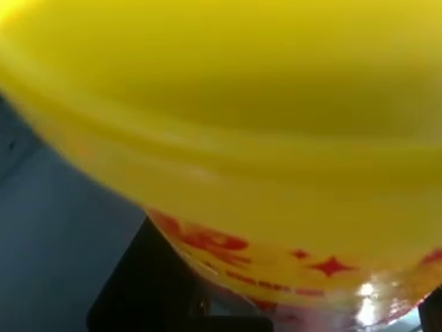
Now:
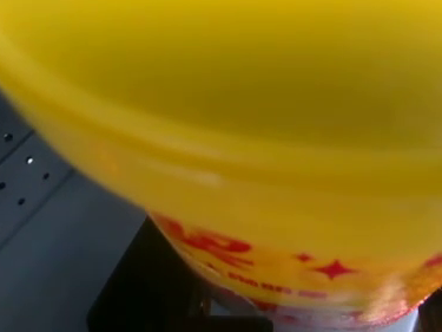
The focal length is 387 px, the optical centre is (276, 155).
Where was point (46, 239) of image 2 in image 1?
[13, 202]
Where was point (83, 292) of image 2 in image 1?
[47, 245]
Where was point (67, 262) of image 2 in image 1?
[33, 221]
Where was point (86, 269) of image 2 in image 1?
[50, 226]
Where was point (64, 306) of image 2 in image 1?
[30, 258]
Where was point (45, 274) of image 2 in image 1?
[12, 232]
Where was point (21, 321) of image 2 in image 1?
out of view
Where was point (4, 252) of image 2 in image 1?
out of view
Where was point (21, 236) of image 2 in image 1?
out of view
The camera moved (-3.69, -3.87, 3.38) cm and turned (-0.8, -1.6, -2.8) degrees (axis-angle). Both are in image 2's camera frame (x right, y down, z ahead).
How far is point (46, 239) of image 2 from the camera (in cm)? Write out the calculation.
Same point in image 1: (13, 202)
Lens distortion: small
Corrected for the turn = (13, 202) rotated by (0.8, 1.6, 2.8) degrees = (27, 183)
Disparity in y = 183 − 239 = -56 px
Pixels from centre = 183 − 155 = 28 px
Depth = (focal length × move down − pixels from centre × move ahead) / disparity = (387 × (-3.87) − 28 × 3.38) / (-56) = (-1497.69 − 94.64) / (-56) = -1592.33 / (-56) = 28.4 cm
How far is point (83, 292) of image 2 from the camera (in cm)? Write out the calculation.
Same point in image 1: (47, 245)
Lens distortion: small
Corrected for the turn = (47, 245) rotated by (0.8, 1.6, 2.8) degrees = (58, 227)
Disparity in y = 227 − 292 = -65 px
Pixels from centre = 227 − 155 = 72 px
Depth = (focal length × move down − pixels from centre × move ahead) / disparity = (387 × (-3.87) − 72 × 3.38) / (-65) = (-1497.69 − 243.36) / (-65) = -1741.05 / (-65) = 26.8 cm
